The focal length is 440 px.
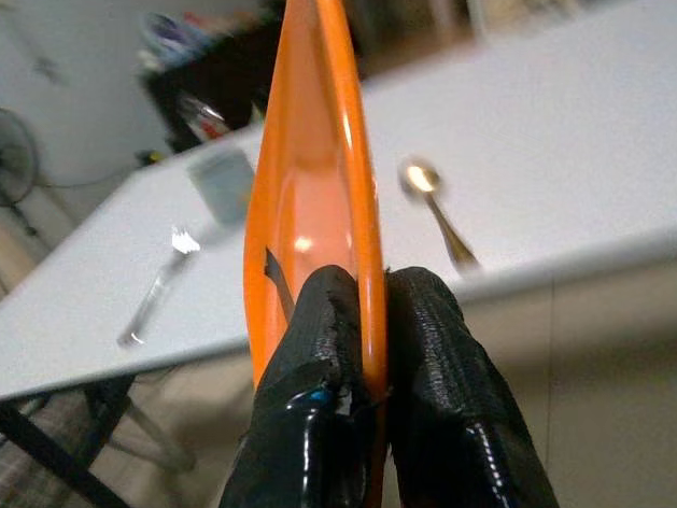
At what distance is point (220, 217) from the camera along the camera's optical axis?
1.774 feet

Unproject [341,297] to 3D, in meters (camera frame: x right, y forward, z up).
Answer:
(0.001, 0.076, -0.007)

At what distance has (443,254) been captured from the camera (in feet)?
1.194

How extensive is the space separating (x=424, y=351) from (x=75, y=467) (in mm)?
1090

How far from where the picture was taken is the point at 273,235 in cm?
18.9

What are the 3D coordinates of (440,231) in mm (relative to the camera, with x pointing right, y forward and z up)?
(90, 386, 20)

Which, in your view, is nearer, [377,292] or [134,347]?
[377,292]

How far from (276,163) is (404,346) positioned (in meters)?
0.127

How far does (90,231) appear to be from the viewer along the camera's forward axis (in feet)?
2.684

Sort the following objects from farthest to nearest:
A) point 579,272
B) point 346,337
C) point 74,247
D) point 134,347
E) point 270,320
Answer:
point 74,247
point 134,347
point 579,272
point 270,320
point 346,337

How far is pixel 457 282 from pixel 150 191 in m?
0.697

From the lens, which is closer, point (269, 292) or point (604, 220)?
point (269, 292)

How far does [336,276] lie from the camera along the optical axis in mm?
82

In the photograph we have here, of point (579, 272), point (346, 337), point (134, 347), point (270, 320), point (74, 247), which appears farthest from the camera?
point (74, 247)

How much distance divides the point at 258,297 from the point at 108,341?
0.346m

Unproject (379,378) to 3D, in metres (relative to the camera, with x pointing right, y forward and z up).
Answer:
(0.006, 0.066, -0.019)

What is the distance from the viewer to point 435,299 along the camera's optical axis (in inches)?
2.95

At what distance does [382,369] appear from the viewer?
6.6cm

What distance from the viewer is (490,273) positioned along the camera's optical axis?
331 mm

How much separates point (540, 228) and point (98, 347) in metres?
0.451

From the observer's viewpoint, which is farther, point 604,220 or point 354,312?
point 604,220

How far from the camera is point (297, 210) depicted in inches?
6.60

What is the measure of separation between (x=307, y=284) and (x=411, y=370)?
0.028 meters
